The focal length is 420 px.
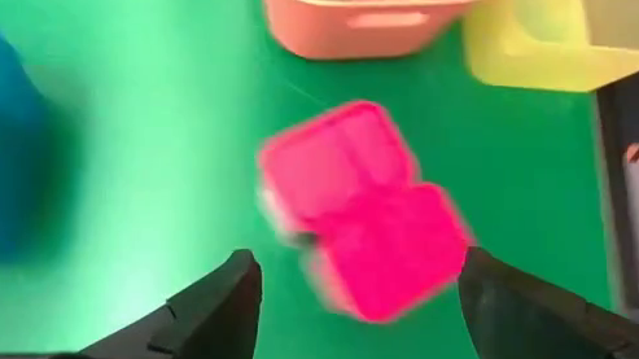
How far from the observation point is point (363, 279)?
187 mm

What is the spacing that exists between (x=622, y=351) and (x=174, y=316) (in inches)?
2.63

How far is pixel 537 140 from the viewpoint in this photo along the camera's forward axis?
0.317 metres

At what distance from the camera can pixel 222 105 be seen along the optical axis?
0.285 metres

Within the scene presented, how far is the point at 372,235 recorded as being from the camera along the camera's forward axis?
193 millimetres

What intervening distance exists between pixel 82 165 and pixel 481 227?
0.266 meters

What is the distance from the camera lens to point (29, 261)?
241mm

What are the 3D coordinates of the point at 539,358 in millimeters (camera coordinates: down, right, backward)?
(31, 38, -71)

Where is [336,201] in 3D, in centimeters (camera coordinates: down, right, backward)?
(1.0, 0.8, -19.4)

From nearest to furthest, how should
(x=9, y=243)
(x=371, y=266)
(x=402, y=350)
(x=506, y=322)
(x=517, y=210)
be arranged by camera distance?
(x=506, y=322)
(x=371, y=266)
(x=9, y=243)
(x=402, y=350)
(x=517, y=210)

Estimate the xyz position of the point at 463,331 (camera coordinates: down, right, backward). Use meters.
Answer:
(0.100, 0.094, -0.270)

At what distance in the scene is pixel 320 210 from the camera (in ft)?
0.630

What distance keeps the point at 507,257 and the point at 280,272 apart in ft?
0.516

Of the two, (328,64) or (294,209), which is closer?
(294,209)

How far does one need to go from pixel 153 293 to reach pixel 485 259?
210 mm

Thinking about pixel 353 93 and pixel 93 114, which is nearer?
pixel 93 114

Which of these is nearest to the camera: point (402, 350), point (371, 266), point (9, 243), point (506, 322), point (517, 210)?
point (506, 322)

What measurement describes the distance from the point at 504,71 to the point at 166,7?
0.245m

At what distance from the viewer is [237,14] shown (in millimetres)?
305

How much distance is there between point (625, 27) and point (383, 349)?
291 millimetres

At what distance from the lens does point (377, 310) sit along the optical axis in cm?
18.5

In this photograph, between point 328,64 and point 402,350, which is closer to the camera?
point 402,350

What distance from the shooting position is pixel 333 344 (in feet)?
0.838
